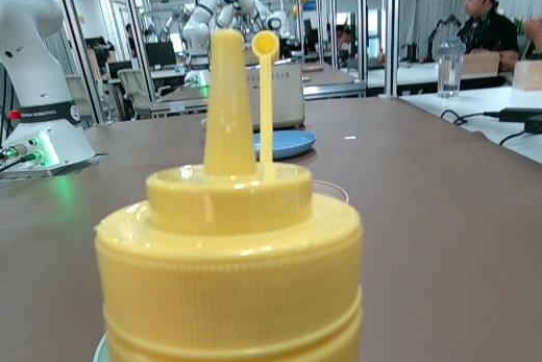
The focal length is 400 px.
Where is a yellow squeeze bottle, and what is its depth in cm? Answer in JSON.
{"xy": [230, 270], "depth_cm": 7.6}
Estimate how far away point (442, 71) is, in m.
1.511
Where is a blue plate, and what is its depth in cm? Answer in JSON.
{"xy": [290, 144], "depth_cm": 88.4}
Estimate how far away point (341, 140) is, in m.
0.971
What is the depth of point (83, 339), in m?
0.365
